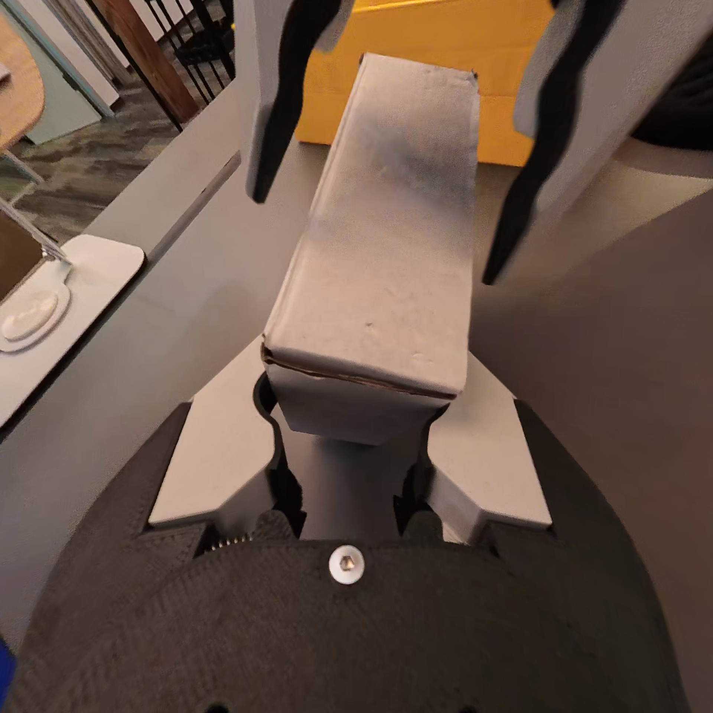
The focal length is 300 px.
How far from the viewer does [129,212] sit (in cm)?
38.1

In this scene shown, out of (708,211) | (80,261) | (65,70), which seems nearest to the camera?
(708,211)

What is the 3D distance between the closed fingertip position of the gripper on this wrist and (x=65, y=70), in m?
4.443

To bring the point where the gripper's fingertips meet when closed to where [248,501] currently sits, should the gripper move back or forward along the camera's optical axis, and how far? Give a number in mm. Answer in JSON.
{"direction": "back", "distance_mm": 86}

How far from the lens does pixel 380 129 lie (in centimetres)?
10.8

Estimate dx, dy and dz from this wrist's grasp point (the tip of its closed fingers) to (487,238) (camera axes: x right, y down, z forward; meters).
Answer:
(0.096, -0.071, 0.064)

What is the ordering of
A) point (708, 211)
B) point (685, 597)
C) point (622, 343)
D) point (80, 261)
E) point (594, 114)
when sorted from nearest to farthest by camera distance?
point (594, 114) < point (685, 597) < point (622, 343) < point (708, 211) < point (80, 261)

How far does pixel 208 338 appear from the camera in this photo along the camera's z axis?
0.244 meters

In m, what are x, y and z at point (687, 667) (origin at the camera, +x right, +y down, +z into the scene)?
(0.119, 0.112, 0.108)

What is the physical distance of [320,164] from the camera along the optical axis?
1.036 ft

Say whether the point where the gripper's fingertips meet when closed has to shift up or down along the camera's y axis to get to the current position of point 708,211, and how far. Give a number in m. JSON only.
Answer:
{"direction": "up", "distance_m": 0.074}

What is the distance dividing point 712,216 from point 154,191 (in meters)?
0.535

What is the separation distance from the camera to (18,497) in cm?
22.0

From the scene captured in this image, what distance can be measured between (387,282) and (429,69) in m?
0.108

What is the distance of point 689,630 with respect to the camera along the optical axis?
112 mm

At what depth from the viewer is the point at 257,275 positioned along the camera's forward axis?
26.3cm

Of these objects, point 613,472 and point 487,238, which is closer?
point 613,472

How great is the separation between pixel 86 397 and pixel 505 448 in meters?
0.315

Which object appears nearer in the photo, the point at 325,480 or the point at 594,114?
the point at 594,114

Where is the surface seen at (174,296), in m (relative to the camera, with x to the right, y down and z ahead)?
(-0.170, -0.056, 0.279)

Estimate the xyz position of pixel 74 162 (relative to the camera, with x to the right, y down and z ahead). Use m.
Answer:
(-2.504, -1.723, 2.656)

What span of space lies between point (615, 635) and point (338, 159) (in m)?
0.130

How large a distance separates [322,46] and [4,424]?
1.230 ft

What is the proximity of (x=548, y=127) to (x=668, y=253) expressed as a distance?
17.0cm

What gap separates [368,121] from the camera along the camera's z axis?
0.109 m

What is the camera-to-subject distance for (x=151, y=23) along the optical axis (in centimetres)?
333.8

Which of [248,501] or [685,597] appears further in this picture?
[685,597]
